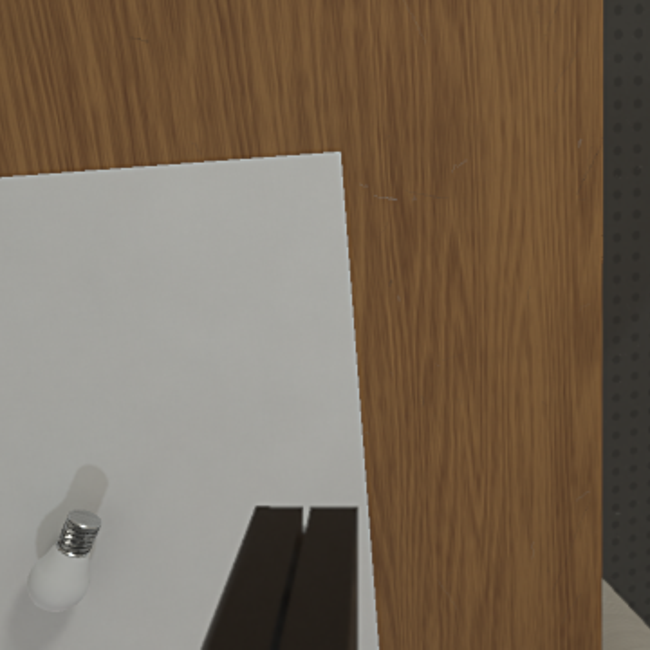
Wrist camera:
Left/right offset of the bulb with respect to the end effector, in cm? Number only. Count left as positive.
+11.4
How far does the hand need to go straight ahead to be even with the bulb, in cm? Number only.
17.8
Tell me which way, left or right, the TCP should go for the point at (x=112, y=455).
left
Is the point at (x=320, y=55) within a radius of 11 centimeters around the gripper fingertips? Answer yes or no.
no
